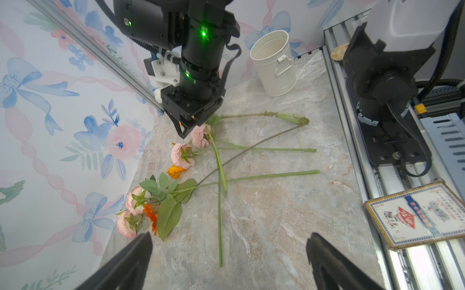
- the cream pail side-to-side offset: 10.7cm right
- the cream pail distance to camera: 38.2cm
